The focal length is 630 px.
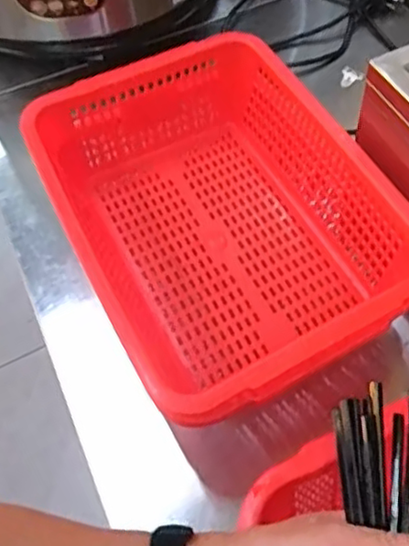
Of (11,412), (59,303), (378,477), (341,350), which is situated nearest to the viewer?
(378,477)

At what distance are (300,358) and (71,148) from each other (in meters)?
0.320

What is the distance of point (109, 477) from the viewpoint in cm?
70.7

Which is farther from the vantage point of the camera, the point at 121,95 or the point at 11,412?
the point at 11,412

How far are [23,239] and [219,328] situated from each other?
0.852 feet

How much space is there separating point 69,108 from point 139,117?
7.9 centimetres

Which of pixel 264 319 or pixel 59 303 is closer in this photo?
pixel 264 319

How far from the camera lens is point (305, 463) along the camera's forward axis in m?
0.466

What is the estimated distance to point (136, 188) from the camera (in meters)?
0.682

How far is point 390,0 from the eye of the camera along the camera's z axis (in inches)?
33.37

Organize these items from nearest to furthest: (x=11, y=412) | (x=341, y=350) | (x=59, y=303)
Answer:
1. (x=341, y=350)
2. (x=59, y=303)
3. (x=11, y=412)

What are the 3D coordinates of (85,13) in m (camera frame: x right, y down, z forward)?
(-0.147, -0.321, 0.746)

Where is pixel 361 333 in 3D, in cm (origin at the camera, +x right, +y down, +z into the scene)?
(12.2, 4.5, 48.9)

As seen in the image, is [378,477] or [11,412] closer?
[378,477]

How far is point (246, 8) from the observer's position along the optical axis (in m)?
0.885

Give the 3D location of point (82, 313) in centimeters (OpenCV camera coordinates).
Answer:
(-12.7, 3.9, 68.5)

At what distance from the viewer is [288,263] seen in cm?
62.4

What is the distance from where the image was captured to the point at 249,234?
644mm

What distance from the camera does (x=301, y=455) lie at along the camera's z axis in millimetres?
468

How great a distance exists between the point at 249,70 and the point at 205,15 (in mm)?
239

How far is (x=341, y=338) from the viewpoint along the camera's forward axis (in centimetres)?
47.5

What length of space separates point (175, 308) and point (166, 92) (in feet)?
0.753

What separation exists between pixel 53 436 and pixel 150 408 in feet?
2.429
